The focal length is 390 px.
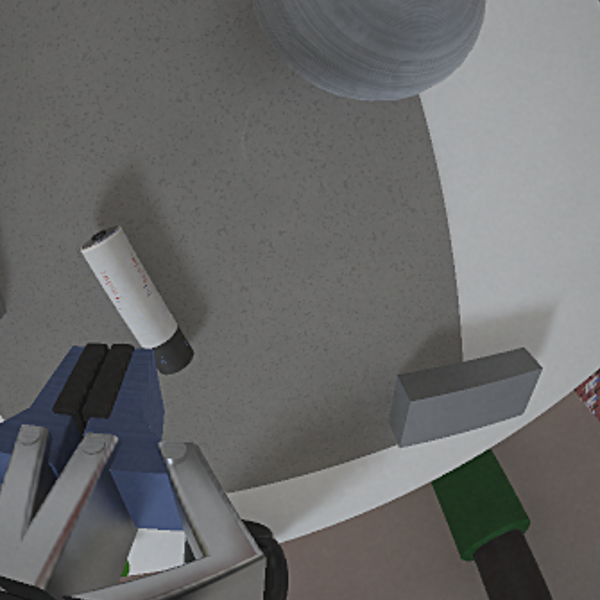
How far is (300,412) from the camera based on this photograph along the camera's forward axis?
206mm

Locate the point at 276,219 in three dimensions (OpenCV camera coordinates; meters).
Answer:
(-0.009, -0.031, 0.149)

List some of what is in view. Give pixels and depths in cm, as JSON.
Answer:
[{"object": "block", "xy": [462, 396], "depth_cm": 19.0}, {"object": "battery", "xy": [137, 300], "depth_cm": 13.9}]

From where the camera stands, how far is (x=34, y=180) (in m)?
0.124

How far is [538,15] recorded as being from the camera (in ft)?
0.388

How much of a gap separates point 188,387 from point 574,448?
1.713 feet

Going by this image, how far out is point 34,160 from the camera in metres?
0.120

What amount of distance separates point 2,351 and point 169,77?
163mm

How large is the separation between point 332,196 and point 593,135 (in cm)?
15.0

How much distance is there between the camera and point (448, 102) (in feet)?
0.445

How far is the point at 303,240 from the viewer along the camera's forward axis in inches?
6.13

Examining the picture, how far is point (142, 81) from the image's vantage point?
11.4 cm

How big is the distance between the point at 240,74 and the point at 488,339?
18.3 centimetres

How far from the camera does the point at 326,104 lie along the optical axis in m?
0.130

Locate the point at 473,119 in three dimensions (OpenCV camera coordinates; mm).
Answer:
(75, -73, 140)
